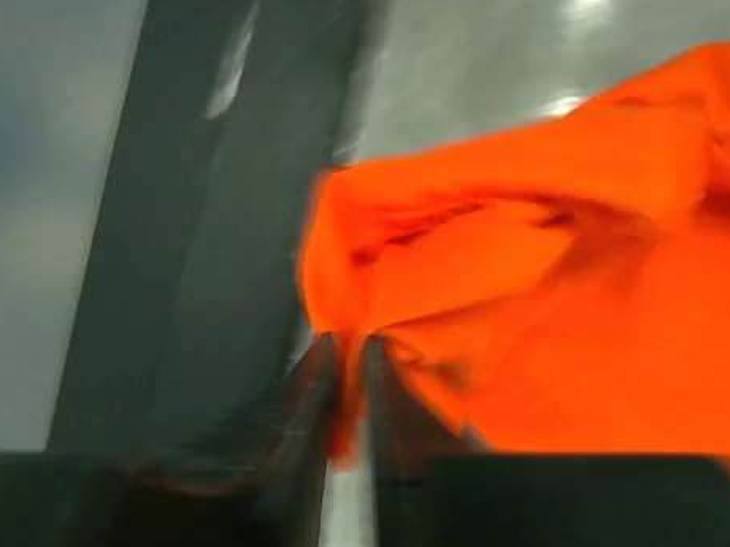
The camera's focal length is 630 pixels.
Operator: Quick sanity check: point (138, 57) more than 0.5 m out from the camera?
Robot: No
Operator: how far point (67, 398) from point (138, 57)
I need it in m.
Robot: 0.191 m
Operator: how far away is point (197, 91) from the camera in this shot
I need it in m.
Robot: 0.342 m
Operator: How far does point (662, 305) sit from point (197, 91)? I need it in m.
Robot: 0.271 m
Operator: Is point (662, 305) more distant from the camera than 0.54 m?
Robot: No
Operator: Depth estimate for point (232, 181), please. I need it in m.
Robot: 0.341 m
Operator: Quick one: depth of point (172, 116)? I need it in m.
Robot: 0.343 m
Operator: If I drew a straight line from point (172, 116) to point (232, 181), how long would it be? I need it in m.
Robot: 0.049 m
